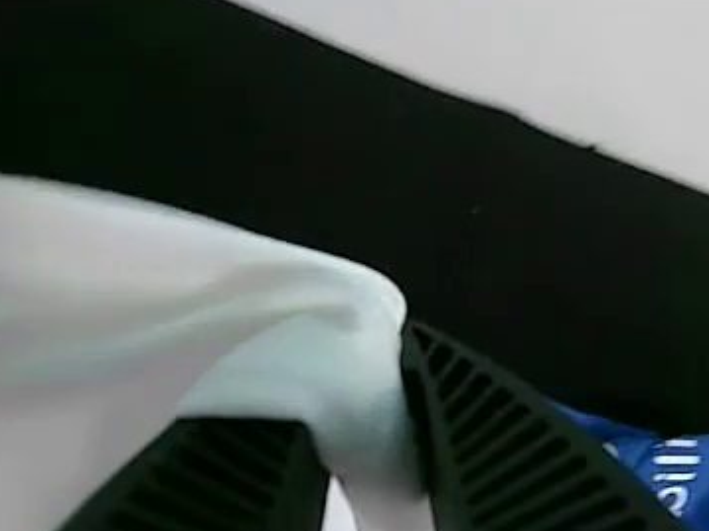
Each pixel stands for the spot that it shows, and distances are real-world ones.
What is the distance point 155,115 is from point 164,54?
31 millimetres

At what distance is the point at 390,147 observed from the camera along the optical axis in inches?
15.21

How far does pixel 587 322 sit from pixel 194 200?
17.1 centimetres

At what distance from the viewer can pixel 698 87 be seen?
16.86 inches

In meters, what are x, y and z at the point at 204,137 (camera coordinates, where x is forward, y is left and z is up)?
(0.363, 0.060, 0.052)

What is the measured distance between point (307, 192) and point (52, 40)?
0.118 metres

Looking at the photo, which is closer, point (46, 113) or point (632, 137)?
point (46, 113)

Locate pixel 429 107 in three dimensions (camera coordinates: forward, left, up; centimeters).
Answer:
(40.2, -3.4, 7.2)

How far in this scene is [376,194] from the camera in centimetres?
37.5

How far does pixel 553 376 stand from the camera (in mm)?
365

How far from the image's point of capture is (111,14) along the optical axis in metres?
0.376

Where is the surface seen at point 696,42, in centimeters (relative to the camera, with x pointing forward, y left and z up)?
(41.1, -16.3, 10.6)

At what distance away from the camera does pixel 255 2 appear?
0.420m

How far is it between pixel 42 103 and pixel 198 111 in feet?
0.192

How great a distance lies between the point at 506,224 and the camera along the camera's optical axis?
0.388m

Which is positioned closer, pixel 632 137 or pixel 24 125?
pixel 24 125

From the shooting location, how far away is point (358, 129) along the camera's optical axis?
38.5cm

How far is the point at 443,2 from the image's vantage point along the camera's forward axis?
0.417 meters

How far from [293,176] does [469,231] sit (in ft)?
0.258

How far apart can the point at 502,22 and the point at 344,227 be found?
0.454ft
